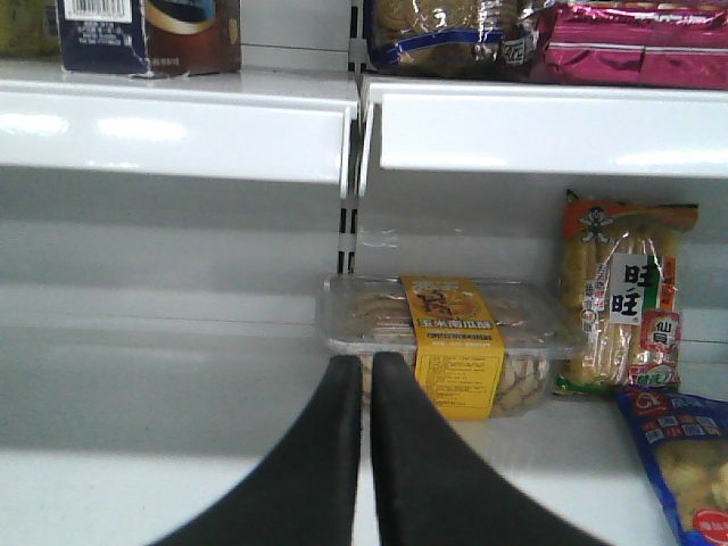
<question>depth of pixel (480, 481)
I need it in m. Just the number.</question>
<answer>0.072</answer>
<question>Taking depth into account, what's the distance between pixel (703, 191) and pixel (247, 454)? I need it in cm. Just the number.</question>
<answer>51.7</answer>
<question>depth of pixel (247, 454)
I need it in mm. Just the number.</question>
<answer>465</answer>
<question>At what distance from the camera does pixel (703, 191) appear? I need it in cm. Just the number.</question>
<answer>58.7</answer>
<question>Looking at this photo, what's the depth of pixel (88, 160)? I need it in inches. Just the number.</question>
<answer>8.6</answer>
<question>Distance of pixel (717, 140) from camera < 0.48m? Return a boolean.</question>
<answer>True</answer>
